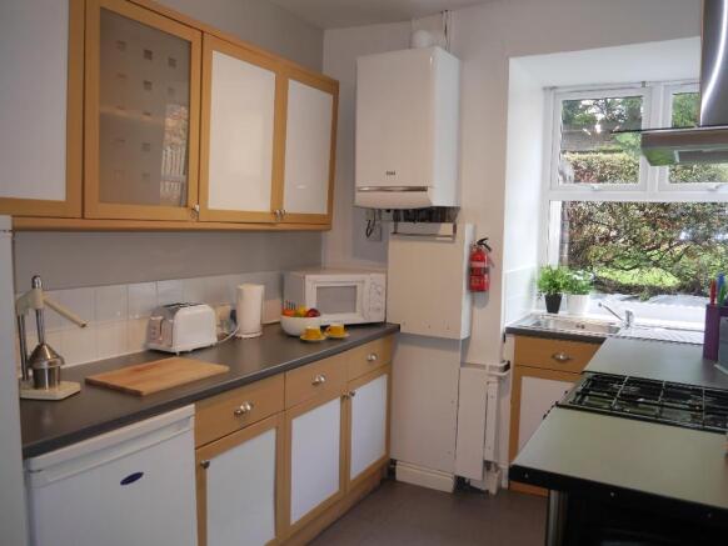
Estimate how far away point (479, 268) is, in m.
3.088
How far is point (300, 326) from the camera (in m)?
2.991
